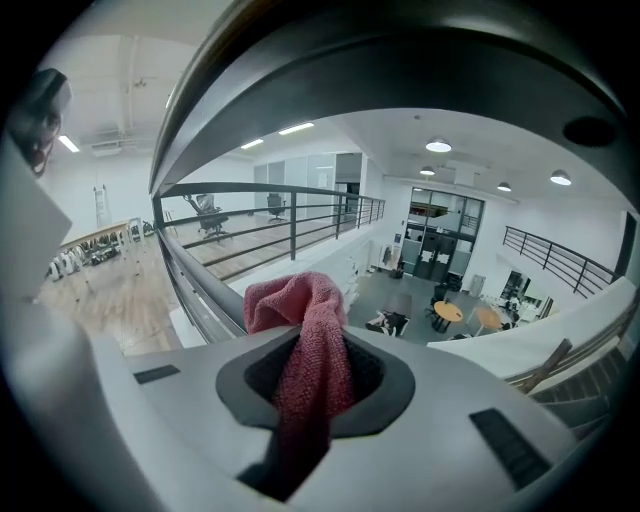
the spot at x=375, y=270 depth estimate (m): 7.7
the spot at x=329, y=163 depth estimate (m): 4.7
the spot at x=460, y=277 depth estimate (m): 5.7
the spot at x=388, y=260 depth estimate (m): 7.4
